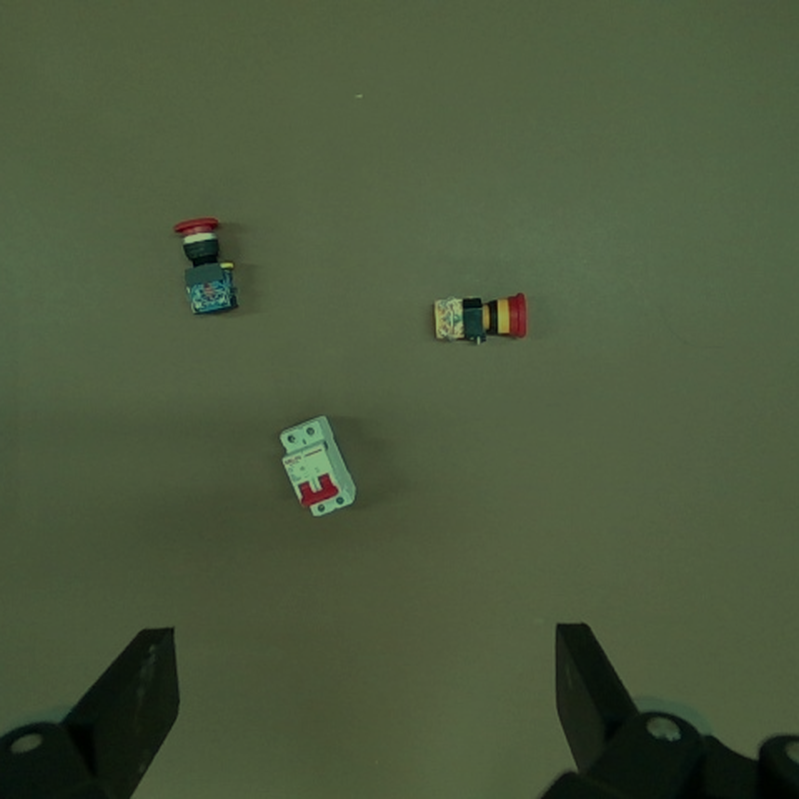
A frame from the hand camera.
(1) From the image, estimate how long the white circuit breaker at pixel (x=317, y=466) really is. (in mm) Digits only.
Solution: 78
